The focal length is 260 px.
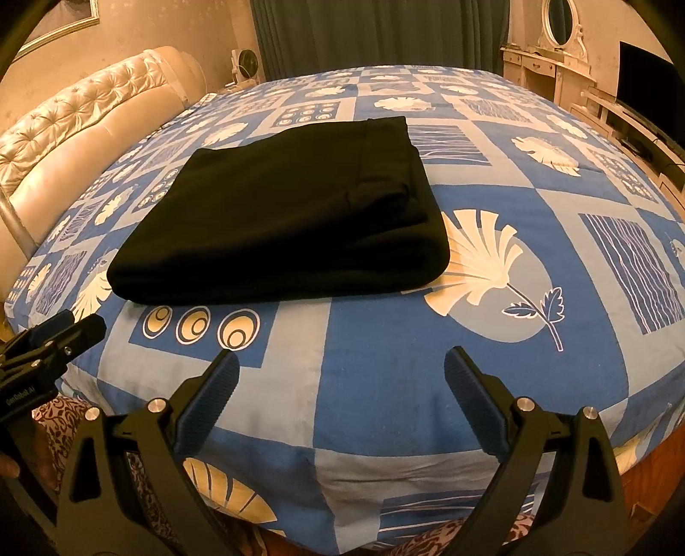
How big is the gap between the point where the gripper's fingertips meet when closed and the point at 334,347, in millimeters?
36

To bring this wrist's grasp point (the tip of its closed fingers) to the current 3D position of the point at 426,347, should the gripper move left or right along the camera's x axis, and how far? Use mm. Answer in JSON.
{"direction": "right", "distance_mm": 51}

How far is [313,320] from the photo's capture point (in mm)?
180

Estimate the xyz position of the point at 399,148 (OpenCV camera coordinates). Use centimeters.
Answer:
(5.2, -11.8, 21.7)

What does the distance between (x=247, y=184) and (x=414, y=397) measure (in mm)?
219

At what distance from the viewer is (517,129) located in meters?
0.376

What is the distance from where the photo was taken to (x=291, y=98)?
0.702m

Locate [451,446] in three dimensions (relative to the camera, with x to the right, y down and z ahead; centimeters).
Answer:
(5.9, 9.1, 11.3)

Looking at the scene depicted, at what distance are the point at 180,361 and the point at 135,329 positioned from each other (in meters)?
0.078

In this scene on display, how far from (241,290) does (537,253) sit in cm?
25.2

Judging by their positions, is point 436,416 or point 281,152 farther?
point 281,152

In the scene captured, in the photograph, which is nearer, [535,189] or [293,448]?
[293,448]

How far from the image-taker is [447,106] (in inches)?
18.68

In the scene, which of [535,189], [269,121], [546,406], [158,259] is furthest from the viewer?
[269,121]

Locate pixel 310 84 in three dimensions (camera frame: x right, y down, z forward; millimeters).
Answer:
(-136, -823, 896)

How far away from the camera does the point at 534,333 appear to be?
0.474 ft

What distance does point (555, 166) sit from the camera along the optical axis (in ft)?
0.914

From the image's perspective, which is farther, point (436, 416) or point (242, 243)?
point (242, 243)

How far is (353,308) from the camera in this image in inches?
7.18

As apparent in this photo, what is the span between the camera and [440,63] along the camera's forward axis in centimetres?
199.2

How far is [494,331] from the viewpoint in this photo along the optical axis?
153 mm

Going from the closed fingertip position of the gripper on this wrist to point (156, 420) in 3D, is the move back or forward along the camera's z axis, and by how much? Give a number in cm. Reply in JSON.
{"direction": "back", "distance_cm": 7.2}

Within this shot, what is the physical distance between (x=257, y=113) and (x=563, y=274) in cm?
81.0

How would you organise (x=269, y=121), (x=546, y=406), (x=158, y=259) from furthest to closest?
(x=269, y=121) → (x=158, y=259) → (x=546, y=406)

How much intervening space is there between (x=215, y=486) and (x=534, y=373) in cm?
21.1

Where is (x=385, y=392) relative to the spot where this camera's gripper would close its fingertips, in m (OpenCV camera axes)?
(0.024, 0.029, 0.011)

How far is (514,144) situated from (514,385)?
0.395 metres
